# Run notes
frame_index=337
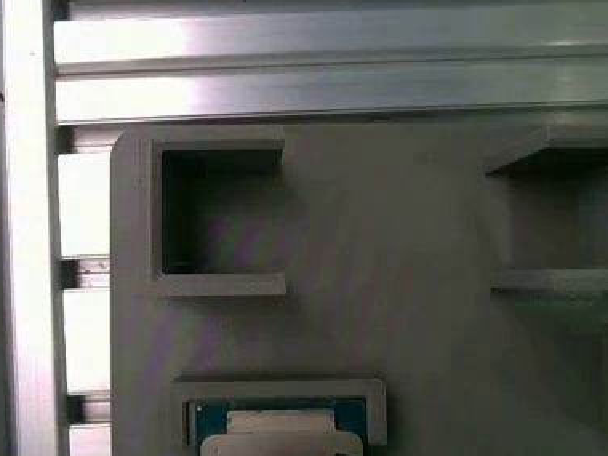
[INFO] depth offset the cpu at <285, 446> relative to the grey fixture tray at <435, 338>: -2.4 cm
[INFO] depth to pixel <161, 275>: 14.0 cm
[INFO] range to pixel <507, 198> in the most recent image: 18.9 cm
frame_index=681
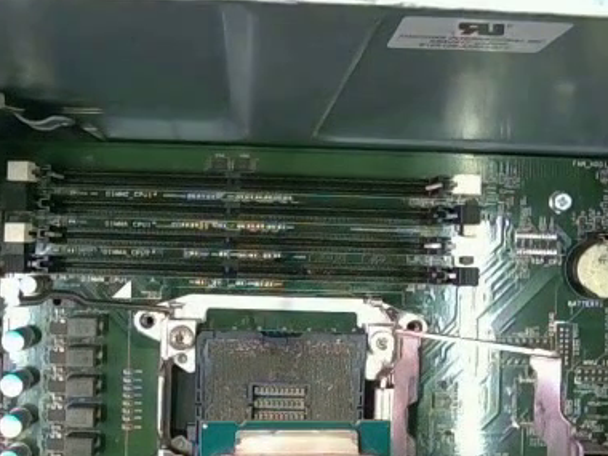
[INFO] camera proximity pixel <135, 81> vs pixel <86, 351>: pixel <135, 81>
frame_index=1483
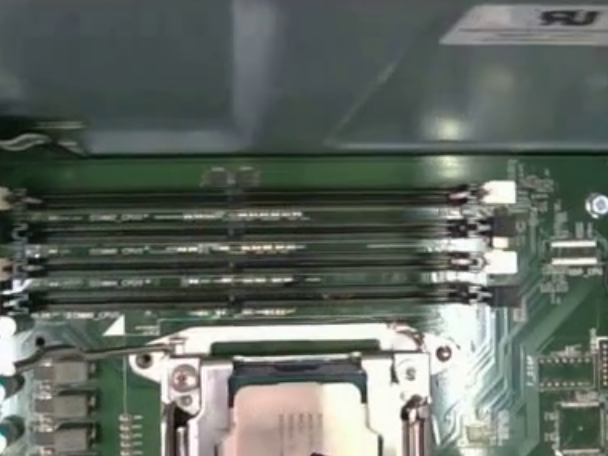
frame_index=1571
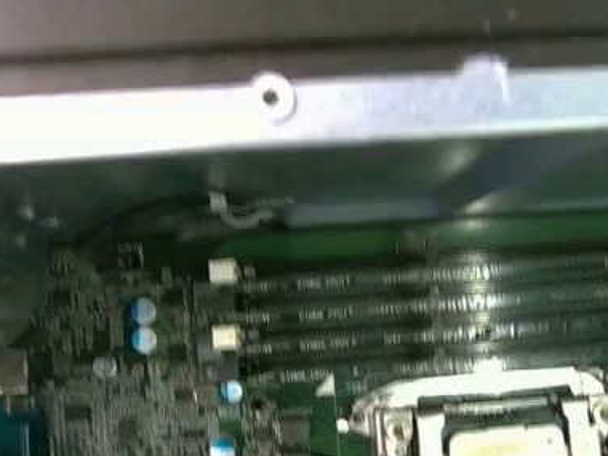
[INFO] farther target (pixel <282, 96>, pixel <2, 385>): pixel <2, 385>
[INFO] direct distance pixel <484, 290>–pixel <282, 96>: 17.1 cm
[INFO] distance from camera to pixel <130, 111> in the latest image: 6.5 cm
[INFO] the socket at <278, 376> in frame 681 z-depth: 22.0 cm
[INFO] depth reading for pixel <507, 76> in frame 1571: 7.0 cm
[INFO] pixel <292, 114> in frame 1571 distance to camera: 6.7 cm
